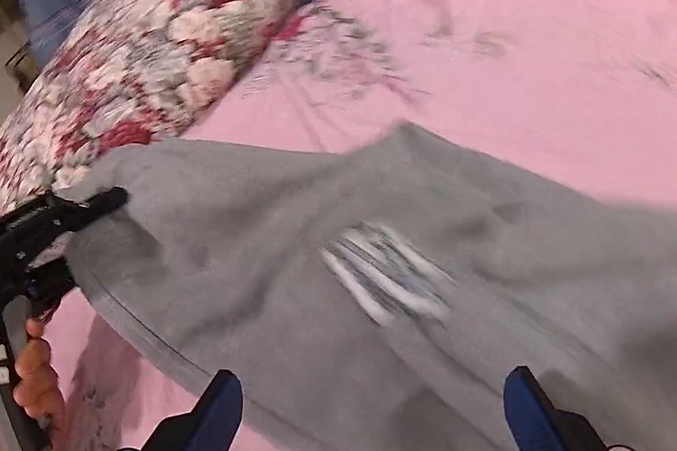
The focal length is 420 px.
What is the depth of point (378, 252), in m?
0.256
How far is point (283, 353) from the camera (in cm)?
24.4
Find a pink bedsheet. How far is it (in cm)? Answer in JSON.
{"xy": [587, 46], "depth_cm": 32.2}
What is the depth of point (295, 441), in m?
0.211
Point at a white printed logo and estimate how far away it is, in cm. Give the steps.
Position in the image: (389, 274)
Edges: (360, 306), (418, 251)
Size in pixels = sqrt((418 - 360)^2 + (306 - 251)^2) = 80 px
True size: about 4.7 cm
Depth = focal length * true size / size in pixels = 420 * 4.7 / 80 = 24.7 cm
